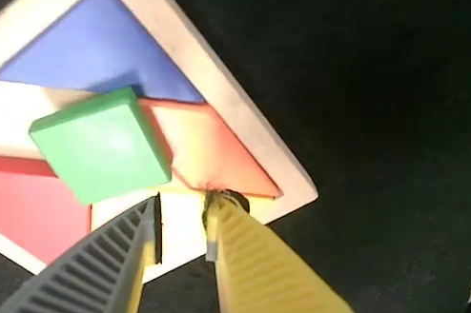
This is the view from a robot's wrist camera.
Looking at the picture, what's the actual width of the green square in inches? Just the number.
Answer: 1.4
Estimate the distance that separates the red triangle @ (x=15, y=195) and the green square @ (x=98, y=143). Use inches. Just the number.
Answer: 1.9
